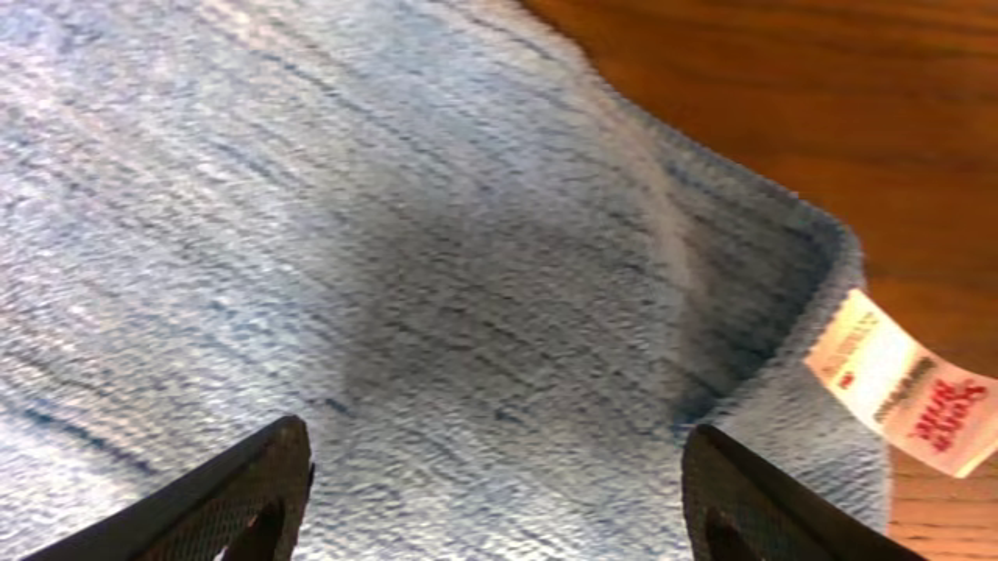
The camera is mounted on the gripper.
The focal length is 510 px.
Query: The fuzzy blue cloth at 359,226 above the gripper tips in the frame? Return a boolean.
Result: True.
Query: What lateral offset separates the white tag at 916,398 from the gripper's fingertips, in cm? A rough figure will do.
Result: Close to 11 centimetres to the right.
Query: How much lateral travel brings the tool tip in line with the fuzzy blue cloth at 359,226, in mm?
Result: About 31 millimetres to the left, I think.
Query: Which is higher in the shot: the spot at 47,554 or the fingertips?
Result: In the shot, the fingertips appear higher than the spot at 47,554.
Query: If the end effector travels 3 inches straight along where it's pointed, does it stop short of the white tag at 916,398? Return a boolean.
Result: False
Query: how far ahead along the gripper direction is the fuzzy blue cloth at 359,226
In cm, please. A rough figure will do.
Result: 4 centimetres forward.
